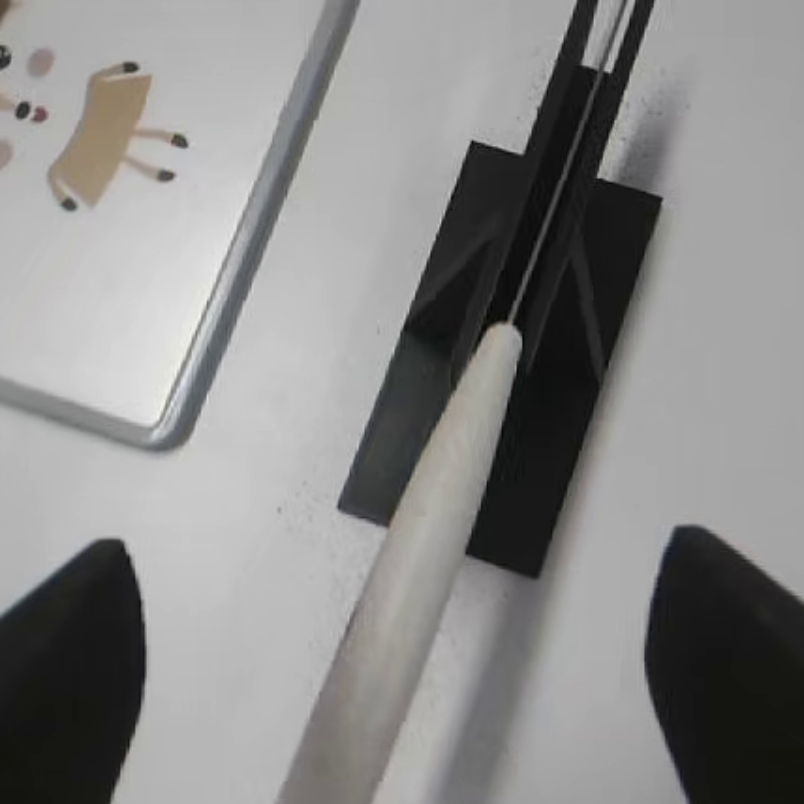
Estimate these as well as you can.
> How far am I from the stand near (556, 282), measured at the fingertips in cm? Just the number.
12.4
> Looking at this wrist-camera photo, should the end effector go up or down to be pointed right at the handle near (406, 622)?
down
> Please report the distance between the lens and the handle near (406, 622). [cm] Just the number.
19.0
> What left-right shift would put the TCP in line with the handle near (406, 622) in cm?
right 0.2
